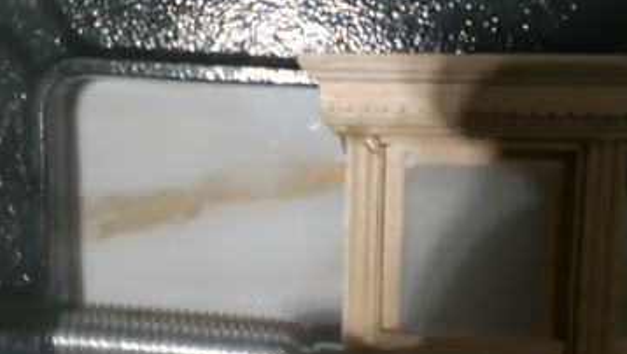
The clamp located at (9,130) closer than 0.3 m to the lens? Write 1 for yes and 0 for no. 1
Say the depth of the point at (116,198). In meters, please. 0.247 m.
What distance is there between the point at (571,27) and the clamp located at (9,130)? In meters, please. 0.161 m.
